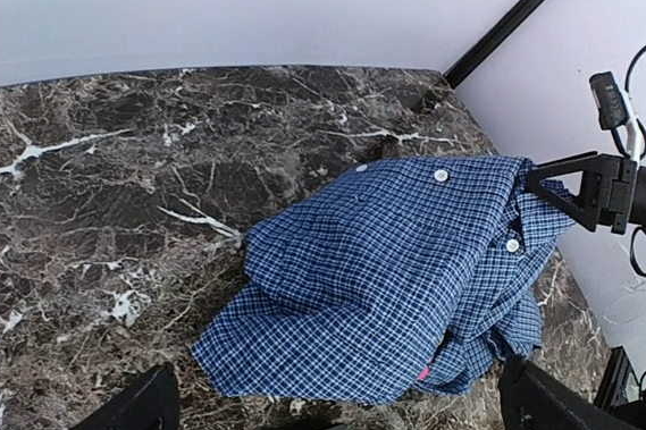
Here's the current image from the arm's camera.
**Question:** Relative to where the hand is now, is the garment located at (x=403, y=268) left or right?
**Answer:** Right.

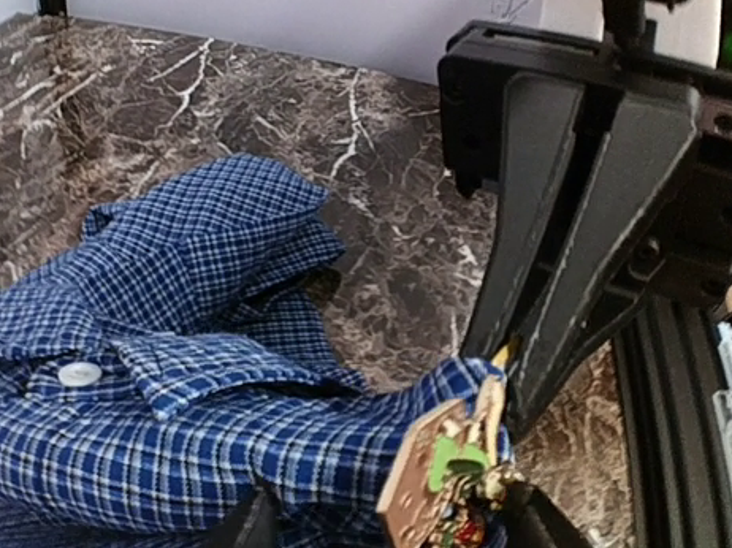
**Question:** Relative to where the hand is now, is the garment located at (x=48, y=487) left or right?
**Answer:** Left.

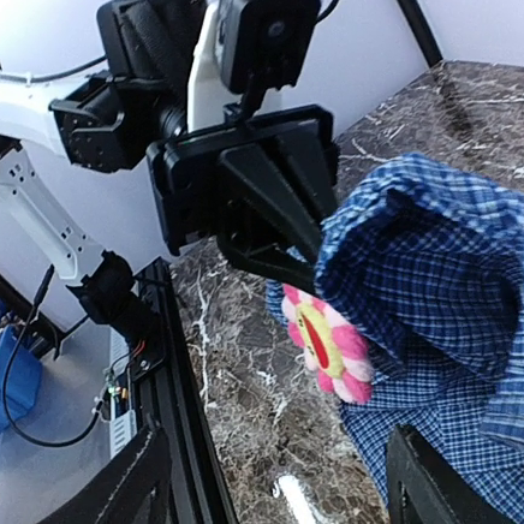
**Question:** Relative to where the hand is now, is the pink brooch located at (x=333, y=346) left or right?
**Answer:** Right.

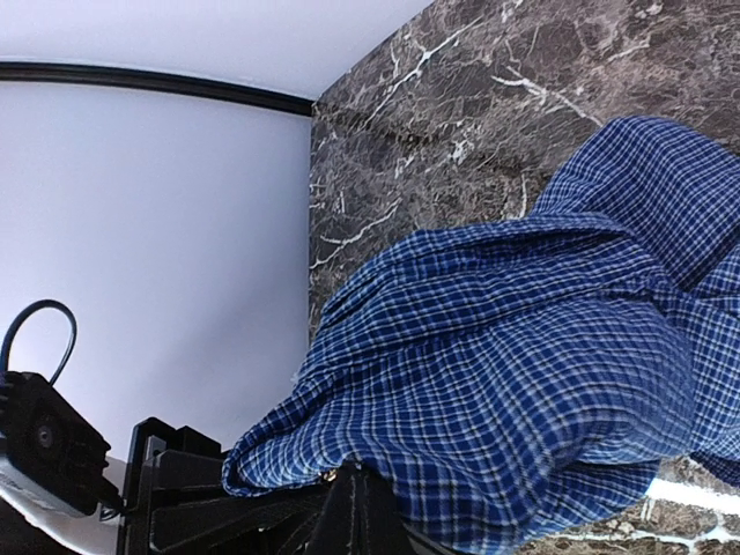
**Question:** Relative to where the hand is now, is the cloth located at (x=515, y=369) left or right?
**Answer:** Right.

